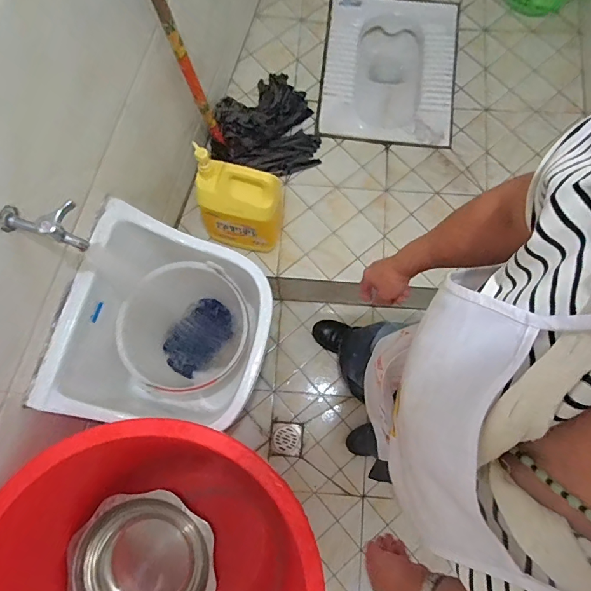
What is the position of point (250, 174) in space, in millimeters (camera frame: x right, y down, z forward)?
(-102, -273, 1021)

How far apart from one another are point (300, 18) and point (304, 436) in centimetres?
134.7

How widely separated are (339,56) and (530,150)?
26.61 inches

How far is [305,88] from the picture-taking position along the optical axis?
140.9 centimetres

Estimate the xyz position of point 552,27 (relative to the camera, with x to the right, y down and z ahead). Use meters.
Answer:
(0.767, -0.781, 1.318)

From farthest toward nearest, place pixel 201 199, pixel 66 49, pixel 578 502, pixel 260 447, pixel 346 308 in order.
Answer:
pixel 346 308 > pixel 260 447 > pixel 201 199 > pixel 66 49 > pixel 578 502

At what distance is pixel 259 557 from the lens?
1.023 metres

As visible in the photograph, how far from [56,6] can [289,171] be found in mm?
677

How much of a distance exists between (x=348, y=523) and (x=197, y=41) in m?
1.502

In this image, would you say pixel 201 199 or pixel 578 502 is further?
pixel 201 199

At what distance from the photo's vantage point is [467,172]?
127.2 cm

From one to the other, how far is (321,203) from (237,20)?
2.122 ft

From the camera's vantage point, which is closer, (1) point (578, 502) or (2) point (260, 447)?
(1) point (578, 502)

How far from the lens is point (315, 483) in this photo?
1.202 meters

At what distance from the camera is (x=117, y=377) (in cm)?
99.4

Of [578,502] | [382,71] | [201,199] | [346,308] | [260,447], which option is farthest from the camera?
[382,71]

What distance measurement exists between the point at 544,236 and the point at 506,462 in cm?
13.7

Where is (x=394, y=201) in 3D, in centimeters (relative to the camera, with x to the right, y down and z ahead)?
(29.7, -26.6, 126.6)

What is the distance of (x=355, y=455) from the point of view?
119.9 cm

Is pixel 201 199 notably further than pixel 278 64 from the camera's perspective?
No

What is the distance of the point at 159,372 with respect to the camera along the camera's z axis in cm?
104.0

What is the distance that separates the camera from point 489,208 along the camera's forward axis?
17.36 inches

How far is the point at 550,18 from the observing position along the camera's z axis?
1.317m
